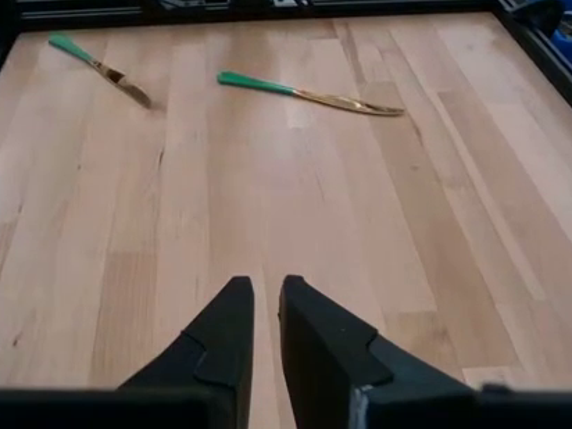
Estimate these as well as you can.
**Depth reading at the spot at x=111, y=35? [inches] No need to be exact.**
About 25 inches.

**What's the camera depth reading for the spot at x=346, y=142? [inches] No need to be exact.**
About 20 inches.

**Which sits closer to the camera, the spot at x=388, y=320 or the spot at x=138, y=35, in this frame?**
The spot at x=388, y=320.

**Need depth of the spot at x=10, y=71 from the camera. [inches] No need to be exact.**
About 22 inches.

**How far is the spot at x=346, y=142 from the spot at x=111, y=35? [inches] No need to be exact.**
About 15 inches.

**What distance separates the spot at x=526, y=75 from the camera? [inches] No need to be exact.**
About 24 inches.

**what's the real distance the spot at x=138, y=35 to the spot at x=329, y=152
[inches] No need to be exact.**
About 14 inches.

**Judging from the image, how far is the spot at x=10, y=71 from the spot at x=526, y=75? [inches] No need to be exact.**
About 26 inches.

